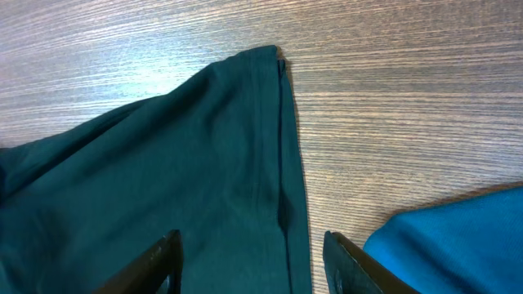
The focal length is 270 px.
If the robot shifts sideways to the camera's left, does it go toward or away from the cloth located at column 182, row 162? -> toward
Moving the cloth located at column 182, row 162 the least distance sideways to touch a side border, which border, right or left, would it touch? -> left
